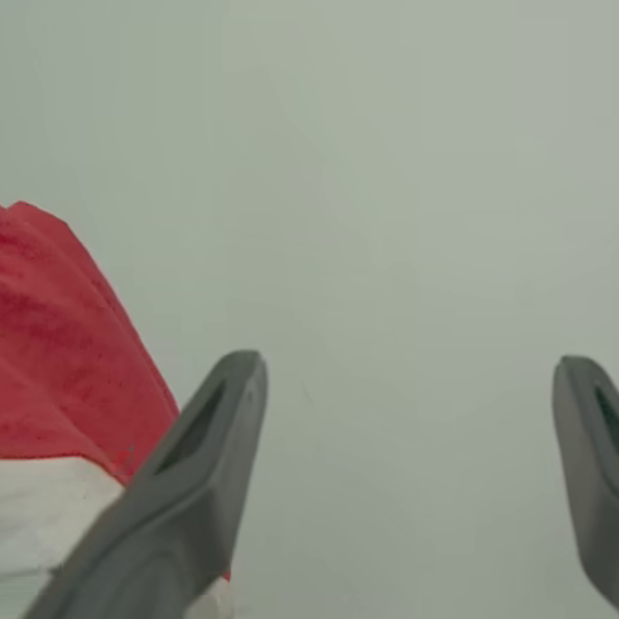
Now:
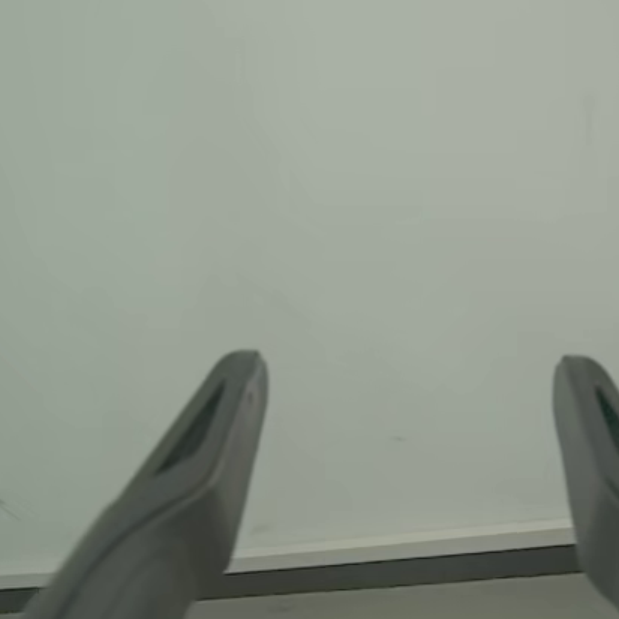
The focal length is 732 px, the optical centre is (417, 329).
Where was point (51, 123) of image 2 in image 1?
[117, 189]
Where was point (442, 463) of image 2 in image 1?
[440, 576]
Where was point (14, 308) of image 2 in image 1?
hidden
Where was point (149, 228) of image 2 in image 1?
[191, 301]
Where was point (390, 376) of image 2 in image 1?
[402, 481]
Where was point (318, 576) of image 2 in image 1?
out of view
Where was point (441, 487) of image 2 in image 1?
[435, 600]
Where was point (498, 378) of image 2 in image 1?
[509, 499]
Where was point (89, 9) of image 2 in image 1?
[175, 93]
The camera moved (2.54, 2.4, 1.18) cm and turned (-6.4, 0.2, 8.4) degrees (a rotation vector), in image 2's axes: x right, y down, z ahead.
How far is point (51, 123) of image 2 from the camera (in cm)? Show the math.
Same point in image 1: (117, 189)
Lens distortion: small
Without the rotation = (117, 189) rotated by (6.4, -0.2, -8.4) degrees = (83, 149)
Disparity in x = 83 - 51 = 32 px
Pixels from centre = 83 - 417 = -334 px
Depth = (focal length * move right - pixels from centre * move ahead) / disparity = (732 * 2.54 - (-334) * 1.18) / 32 = (1859.28 - (-394.12)) / 32 = 2253.4 / 32 = 70.4 cm
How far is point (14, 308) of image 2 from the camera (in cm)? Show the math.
Same point in image 1: hidden, so can't triangulate
Depth ≈ 79.2 cm
